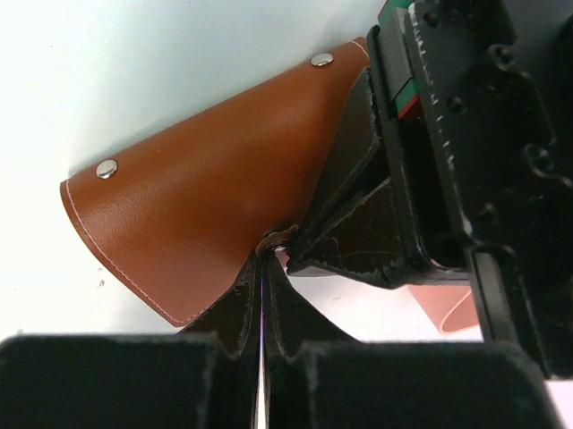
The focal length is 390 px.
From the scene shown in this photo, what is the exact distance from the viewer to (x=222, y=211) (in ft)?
0.410

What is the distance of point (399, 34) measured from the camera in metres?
0.083

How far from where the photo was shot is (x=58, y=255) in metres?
0.138

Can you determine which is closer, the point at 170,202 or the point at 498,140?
the point at 498,140

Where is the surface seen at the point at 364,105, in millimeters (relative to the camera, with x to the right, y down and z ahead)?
(19, -27, 96)

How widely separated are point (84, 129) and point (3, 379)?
9.7 centimetres

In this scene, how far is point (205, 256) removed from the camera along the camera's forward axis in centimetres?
13.1

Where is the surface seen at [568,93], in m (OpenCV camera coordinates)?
(0.048, -0.021, 0.068)

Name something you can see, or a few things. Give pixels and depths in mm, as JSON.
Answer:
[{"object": "card holder", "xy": [197, 206], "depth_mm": 120}]

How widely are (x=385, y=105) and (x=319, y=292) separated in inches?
6.75

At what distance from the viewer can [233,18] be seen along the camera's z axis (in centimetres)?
10.7

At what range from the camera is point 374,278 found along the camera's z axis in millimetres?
89

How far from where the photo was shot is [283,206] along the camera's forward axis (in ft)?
0.443

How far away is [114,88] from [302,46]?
0.059 metres

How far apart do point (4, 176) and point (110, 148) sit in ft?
0.103

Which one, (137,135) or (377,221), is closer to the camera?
(377,221)

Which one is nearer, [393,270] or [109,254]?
[393,270]

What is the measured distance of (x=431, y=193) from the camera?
0.247 ft
